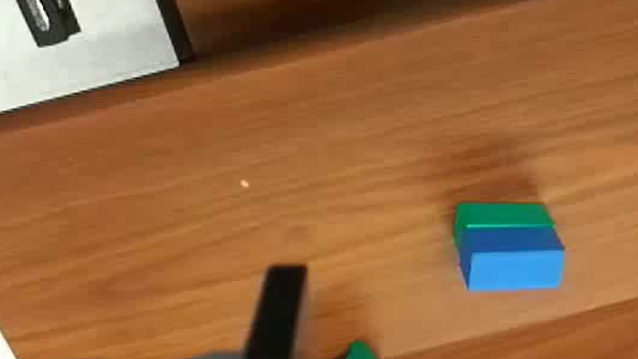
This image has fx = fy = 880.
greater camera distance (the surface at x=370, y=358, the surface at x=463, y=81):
The surface at x=370, y=358.
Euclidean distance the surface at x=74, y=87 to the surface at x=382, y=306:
84.3 cm.
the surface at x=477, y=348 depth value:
64.0 cm.
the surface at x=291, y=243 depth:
58.9 cm.
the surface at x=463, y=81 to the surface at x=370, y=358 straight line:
21.6 cm.
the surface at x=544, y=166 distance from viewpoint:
57.0 cm.
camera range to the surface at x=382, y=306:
61.5 cm.
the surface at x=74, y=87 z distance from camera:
132.5 cm.
